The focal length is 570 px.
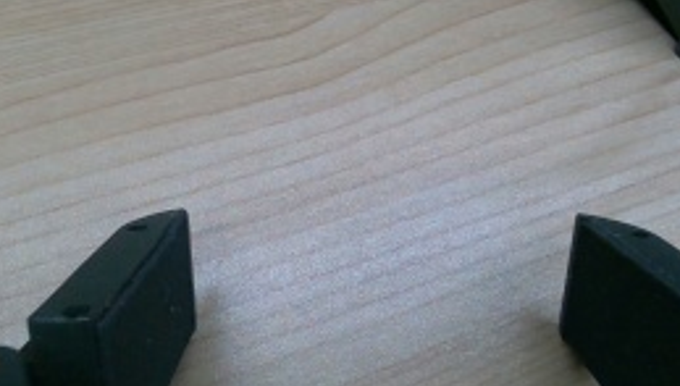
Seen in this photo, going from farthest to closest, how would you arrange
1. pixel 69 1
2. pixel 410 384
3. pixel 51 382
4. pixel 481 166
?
pixel 69 1 → pixel 481 166 → pixel 410 384 → pixel 51 382

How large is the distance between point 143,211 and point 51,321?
0.196 feet

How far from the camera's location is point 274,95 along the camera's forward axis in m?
0.14

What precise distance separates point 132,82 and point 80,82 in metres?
0.01

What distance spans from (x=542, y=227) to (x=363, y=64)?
57mm

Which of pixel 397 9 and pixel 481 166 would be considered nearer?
pixel 481 166

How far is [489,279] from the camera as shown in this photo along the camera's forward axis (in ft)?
0.37

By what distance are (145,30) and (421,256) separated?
90 millimetres

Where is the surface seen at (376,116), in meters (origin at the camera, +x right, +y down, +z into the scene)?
(0.008, -0.017, 0.132)

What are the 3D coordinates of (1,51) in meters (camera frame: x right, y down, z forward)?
(-0.084, -0.035, 0.139)

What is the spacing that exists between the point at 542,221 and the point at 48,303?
94 mm

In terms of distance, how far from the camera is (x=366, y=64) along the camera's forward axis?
141mm

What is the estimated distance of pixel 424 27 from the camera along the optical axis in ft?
0.48

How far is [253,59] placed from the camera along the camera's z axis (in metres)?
0.14

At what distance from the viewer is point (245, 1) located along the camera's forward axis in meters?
0.15

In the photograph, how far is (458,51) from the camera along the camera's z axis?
0.14 metres

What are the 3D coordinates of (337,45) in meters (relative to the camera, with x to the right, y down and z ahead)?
(-0.001, -0.036, 0.144)

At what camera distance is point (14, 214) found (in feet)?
0.38

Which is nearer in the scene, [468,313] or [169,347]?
[169,347]

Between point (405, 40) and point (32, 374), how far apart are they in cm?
11.4

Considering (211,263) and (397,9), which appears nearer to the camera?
(211,263)

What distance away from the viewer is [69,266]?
0.364ft

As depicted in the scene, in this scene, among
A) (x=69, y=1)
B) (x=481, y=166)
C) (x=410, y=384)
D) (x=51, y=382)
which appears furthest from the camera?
(x=69, y=1)
